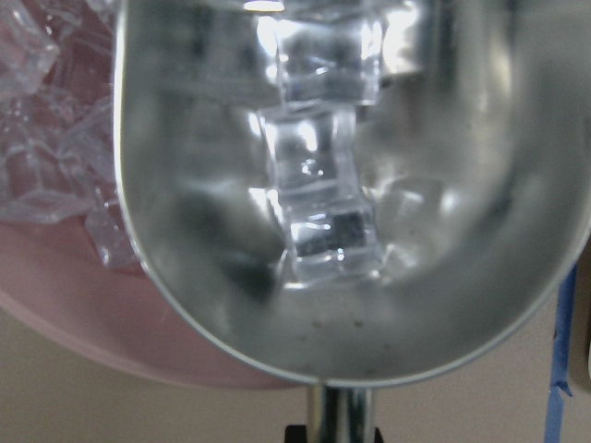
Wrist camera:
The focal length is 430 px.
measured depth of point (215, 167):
12 cm
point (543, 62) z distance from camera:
12 cm
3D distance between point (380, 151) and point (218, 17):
6 cm
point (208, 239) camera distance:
11 cm
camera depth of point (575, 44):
12 cm
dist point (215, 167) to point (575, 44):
11 cm
